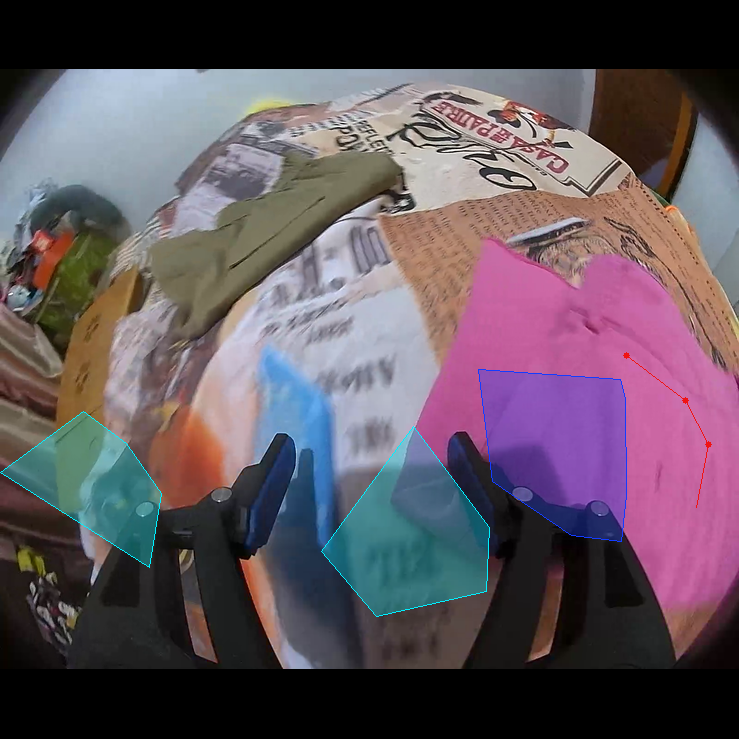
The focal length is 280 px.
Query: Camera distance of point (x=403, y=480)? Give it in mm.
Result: 114 mm.
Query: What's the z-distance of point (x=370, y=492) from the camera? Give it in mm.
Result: 116 mm.
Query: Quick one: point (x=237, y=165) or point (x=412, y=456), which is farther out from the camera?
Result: Point (x=237, y=165).
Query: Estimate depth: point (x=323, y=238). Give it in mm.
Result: 220 mm.
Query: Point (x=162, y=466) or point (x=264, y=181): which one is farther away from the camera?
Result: Point (x=264, y=181).
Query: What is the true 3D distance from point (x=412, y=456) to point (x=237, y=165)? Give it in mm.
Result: 552 mm.
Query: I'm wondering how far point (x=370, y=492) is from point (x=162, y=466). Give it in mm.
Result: 188 mm.
